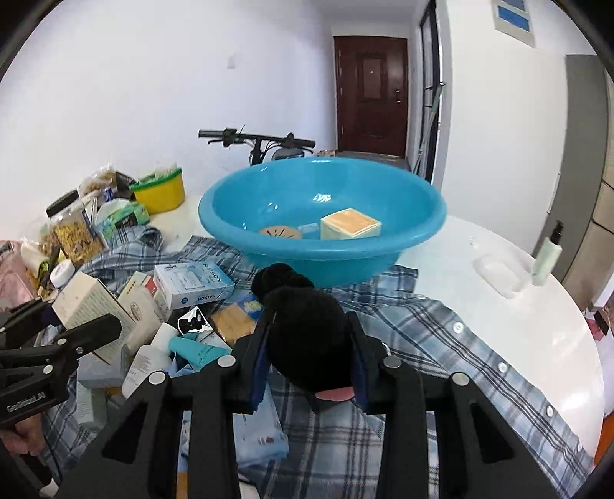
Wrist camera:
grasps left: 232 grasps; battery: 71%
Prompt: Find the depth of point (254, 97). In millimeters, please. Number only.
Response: 1290

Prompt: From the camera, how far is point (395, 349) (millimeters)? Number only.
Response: 197

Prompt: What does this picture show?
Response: A black gripper is at a fluffy black object on a cluttered white table, with a large blue basin and a checked cloth nearby.

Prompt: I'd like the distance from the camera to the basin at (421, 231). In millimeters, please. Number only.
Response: 203

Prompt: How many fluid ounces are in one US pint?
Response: There are 16 US fluid ounces in one US pint.

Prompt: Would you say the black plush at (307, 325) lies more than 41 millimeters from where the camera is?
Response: yes

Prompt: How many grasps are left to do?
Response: There are 232 grasps left.

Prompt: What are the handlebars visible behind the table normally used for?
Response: Steering

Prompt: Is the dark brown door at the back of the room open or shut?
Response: Shut

